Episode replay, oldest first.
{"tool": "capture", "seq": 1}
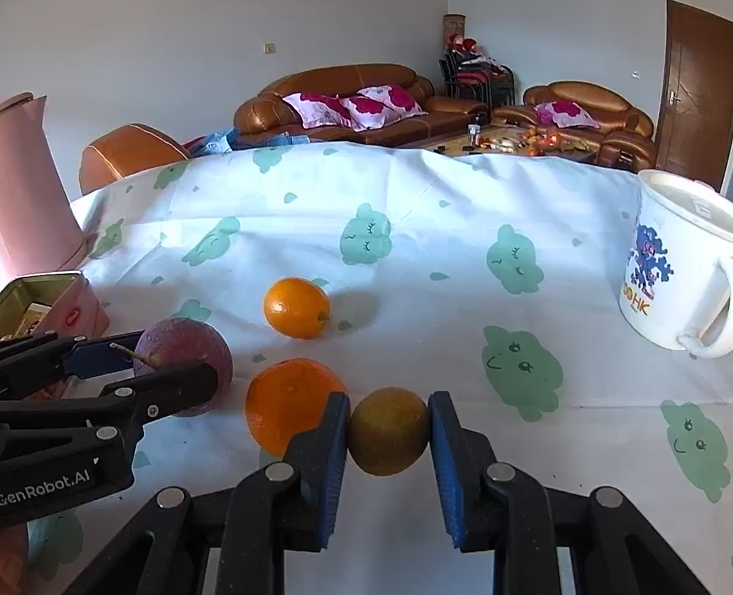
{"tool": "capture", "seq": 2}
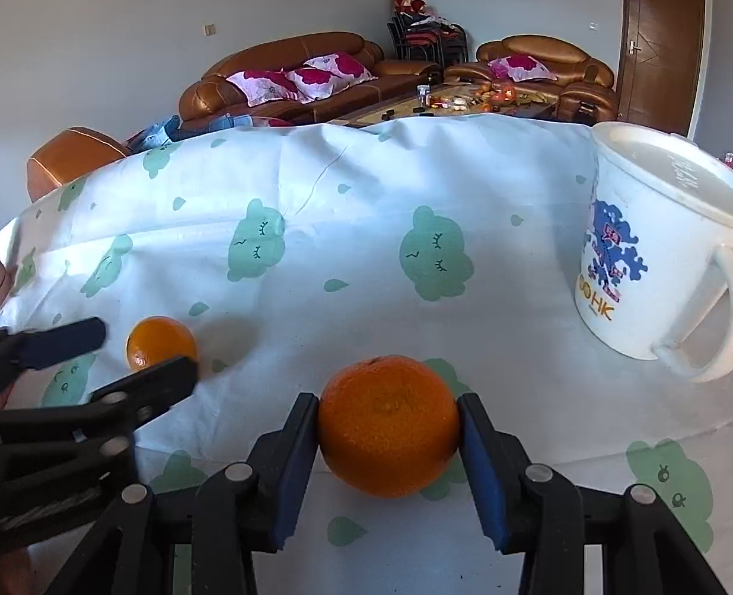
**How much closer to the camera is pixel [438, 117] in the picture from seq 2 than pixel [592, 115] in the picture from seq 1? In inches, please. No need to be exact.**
90 inches

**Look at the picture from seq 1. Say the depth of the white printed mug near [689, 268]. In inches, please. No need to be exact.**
6 inches

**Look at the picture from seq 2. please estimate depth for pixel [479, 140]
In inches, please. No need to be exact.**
9 inches

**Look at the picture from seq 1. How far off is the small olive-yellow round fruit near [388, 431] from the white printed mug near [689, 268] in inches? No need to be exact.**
7 inches

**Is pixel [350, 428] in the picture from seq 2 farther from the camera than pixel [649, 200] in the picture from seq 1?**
no

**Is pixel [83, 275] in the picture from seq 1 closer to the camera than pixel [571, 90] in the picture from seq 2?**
yes

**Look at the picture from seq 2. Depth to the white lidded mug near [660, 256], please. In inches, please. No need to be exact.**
4 inches

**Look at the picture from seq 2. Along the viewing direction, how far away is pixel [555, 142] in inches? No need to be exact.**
9 inches

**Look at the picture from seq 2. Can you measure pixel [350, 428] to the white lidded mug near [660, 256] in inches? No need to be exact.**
5 inches

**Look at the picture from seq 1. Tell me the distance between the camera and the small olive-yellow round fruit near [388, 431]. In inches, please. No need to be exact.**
4 inches

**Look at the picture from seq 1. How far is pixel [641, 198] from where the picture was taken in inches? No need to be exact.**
7 inches

